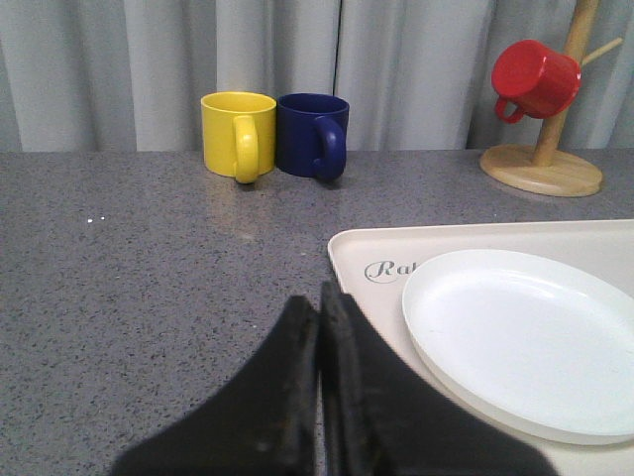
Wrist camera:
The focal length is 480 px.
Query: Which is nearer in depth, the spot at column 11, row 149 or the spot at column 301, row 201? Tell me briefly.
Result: Closer: the spot at column 301, row 201
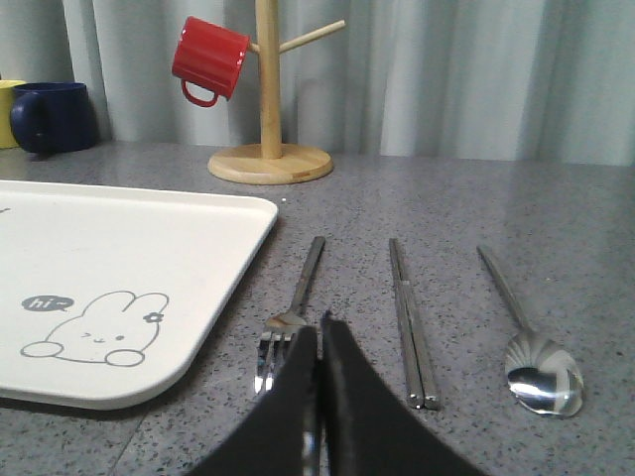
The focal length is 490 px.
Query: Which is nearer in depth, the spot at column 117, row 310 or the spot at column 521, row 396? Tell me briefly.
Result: Closer: the spot at column 521, row 396
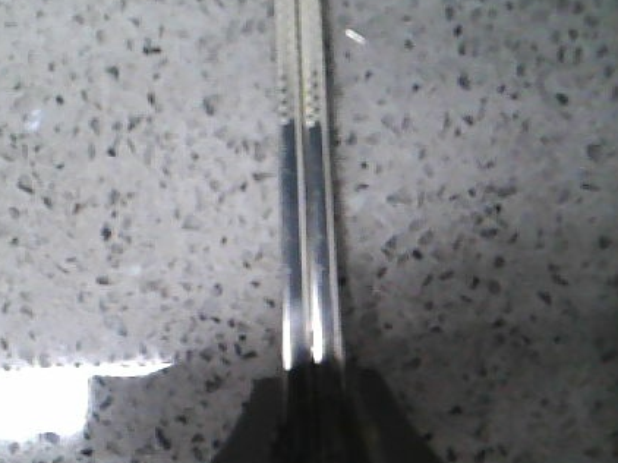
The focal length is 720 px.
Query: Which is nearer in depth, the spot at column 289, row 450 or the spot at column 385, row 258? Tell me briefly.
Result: Closer: the spot at column 289, row 450
